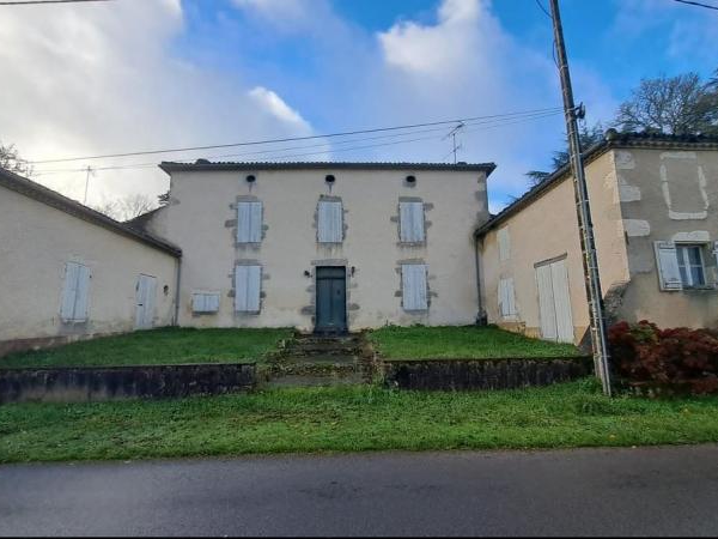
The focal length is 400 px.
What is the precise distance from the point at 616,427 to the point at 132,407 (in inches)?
256

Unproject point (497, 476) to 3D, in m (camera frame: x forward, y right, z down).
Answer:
(3.46, 1.20, 1.79)

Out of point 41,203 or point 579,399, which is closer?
point 579,399

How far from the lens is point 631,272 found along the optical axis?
23.6ft

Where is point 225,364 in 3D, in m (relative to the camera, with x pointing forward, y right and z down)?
(6.54, -2.14, 1.53)

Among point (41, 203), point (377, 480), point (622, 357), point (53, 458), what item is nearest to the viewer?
point (377, 480)

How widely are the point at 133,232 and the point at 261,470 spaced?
30.8ft

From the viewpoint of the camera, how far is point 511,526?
2.59 metres

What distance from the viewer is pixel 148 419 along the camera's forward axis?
540 centimetres

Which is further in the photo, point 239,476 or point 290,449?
point 290,449

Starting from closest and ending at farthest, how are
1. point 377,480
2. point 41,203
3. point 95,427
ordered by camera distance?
point 377,480
point 95,427
point 41,203

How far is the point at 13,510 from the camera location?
301 cm

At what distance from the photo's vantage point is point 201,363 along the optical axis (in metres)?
6.73

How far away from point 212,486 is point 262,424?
1751 mm

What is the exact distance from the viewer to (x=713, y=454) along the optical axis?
3931 mm

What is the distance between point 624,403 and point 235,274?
11.1m

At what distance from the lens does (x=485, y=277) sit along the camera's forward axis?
43.3 ft

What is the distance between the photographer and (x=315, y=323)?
13.2 m

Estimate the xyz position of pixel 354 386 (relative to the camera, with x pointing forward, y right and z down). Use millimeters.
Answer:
(6622, -63, 1920)

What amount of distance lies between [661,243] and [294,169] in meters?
10.6

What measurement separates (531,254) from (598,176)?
2.62 meters

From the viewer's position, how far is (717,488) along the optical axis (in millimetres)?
3114

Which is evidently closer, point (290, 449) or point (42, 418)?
point (290, 449)
